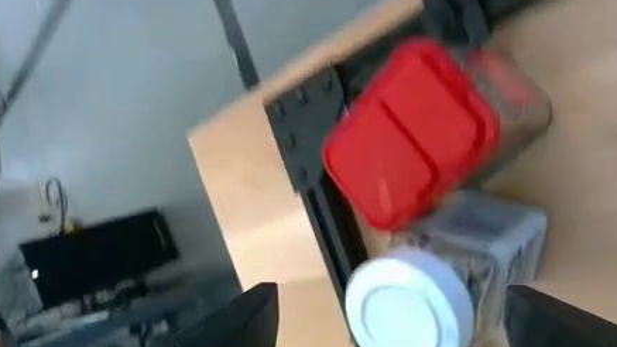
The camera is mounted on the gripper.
Relative to my gripper, is the white lid at 410,313 on the left or the right?
A. right
B. left
=> A. right
What offset, measured in the gripper's frame, separates the fingertips from the red-lidded jar at 410,124?
A. 16 mm right, 34 mm up, 67 mm forward
B. 16 mm right, 34 mm down, 67 mm forward
=> A. 16 mm right, 34 mm up, 67 mm forward
How far is it, along the gripper's heading, from the fingertips to the white lid at 410,313?
A. 55 mm
B. 86 mm
C. 35 mm
=> C. 35 mm
